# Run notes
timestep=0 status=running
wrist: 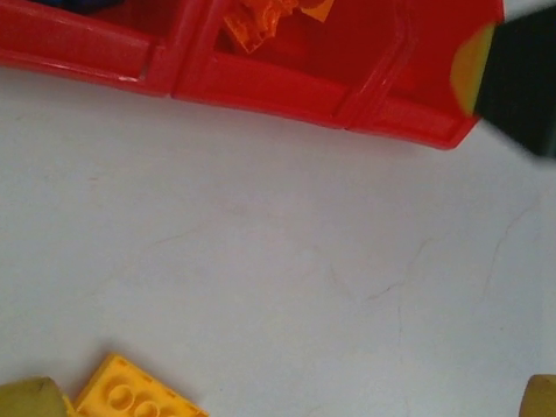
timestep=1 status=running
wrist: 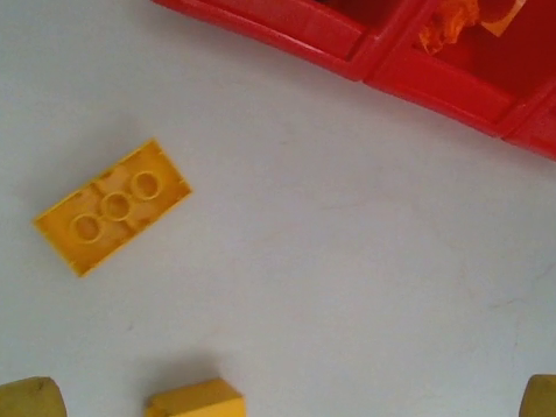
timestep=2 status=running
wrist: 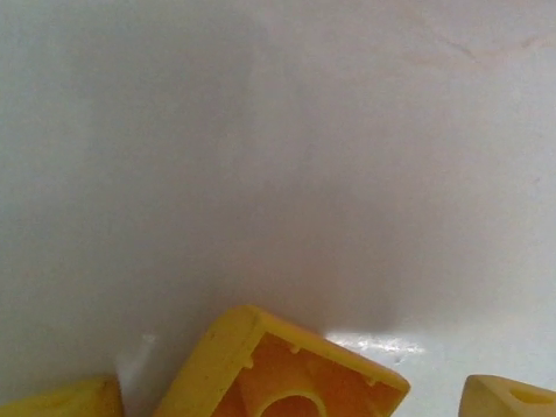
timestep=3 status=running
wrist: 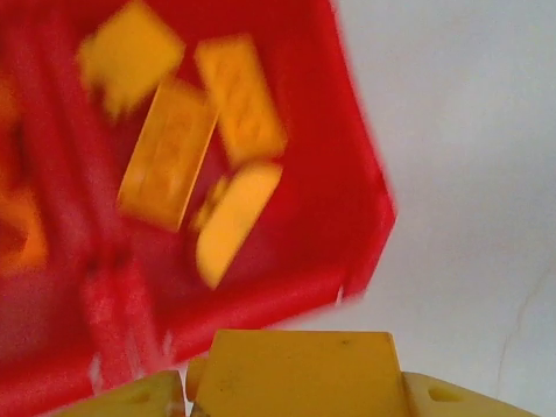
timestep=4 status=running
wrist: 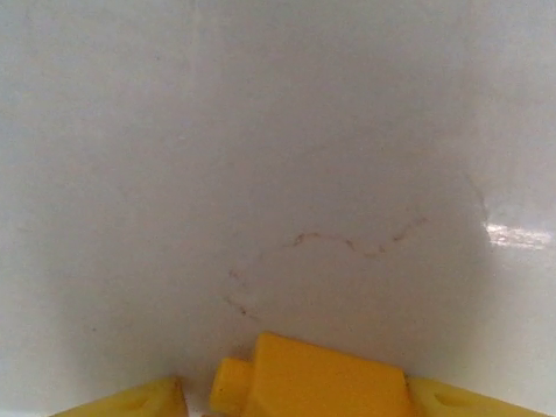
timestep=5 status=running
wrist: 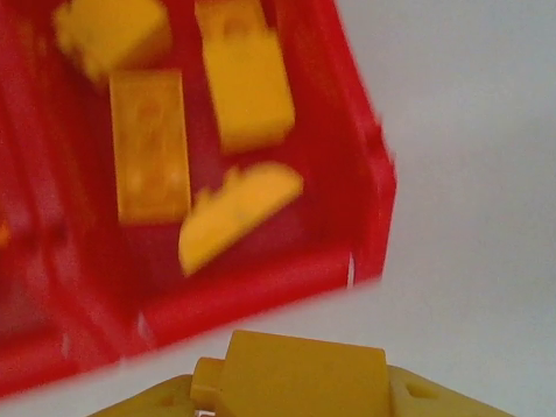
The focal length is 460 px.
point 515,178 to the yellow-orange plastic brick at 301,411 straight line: 228 mm.
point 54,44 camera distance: 195 mm.
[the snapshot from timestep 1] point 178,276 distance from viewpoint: 236 mm.
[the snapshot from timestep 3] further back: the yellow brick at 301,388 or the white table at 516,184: The white table.
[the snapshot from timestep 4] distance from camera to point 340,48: 62 mm.
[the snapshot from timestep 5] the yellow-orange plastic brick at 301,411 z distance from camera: 74 mm.
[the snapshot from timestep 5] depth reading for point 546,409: 246 mm.
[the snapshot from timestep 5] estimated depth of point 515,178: 255 mm.
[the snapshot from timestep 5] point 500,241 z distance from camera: 251 mm.
